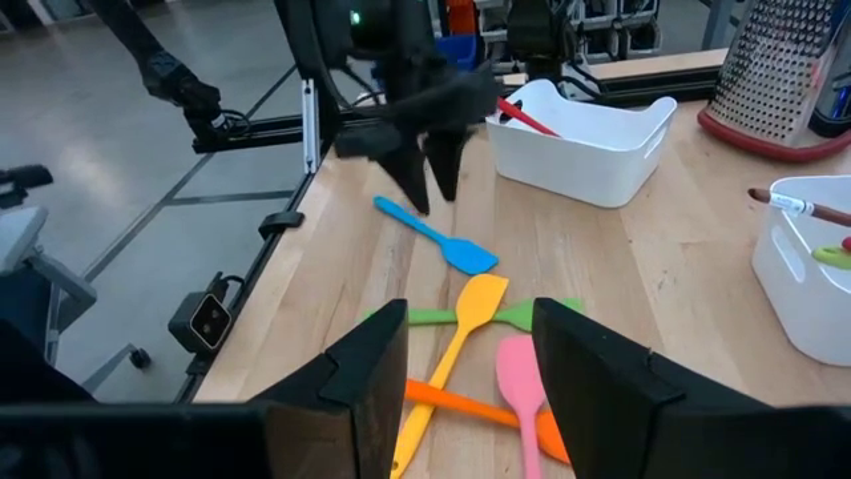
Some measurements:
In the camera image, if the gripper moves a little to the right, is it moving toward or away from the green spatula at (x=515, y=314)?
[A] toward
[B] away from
[A]
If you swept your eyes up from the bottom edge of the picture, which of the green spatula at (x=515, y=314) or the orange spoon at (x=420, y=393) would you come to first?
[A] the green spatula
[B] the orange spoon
[B]
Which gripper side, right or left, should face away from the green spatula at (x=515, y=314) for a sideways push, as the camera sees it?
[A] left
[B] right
[A]
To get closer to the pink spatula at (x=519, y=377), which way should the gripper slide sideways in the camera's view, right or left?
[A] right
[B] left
[A]
